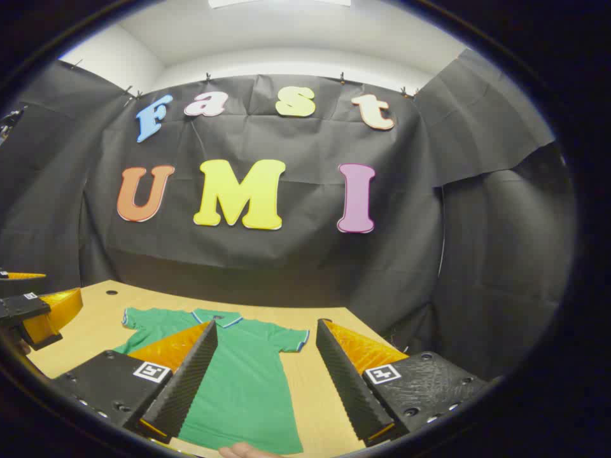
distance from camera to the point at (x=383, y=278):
77.4 centimeters
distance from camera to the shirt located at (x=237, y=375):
31.3 centimeters
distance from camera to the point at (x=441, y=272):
69.6 centimeters
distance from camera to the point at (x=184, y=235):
68.8 centimeters
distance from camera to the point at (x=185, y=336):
9.7 centimeters
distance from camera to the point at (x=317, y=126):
83.9 centimeters
